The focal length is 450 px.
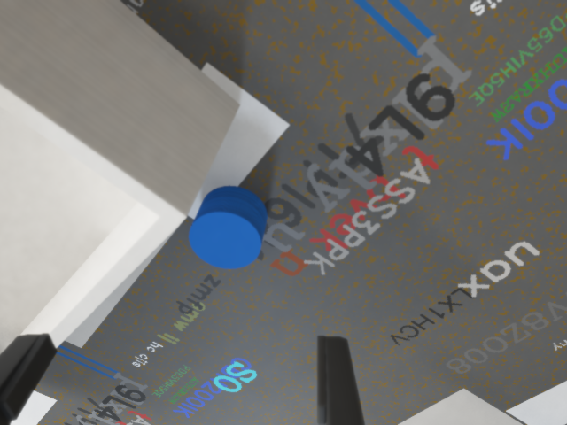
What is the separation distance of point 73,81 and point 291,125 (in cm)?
8.6

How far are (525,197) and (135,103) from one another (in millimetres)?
162

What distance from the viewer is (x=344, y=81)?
169 millimetres

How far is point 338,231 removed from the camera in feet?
0.688

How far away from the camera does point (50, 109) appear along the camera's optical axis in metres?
0.106

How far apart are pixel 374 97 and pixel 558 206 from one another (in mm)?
98

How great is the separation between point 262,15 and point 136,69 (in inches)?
1.93

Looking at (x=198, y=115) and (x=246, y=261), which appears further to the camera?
(x=246, y=261)

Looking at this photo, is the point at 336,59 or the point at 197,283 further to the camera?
the point at 197,283

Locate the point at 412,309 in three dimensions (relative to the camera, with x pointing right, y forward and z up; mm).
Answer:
(69, 235, -52)

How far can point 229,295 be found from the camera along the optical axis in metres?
0.241

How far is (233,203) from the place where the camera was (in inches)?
7.48

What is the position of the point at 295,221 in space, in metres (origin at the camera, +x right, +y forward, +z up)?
(0.006, 0.209, -0.004)

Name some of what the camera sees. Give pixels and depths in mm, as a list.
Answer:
- cylinder [229,227]: 189 mm

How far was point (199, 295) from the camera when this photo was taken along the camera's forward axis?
9.58 inches

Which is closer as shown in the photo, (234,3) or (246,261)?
(234,3)

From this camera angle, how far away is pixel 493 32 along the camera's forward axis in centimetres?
15.3

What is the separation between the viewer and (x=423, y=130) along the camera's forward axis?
0.177 meters
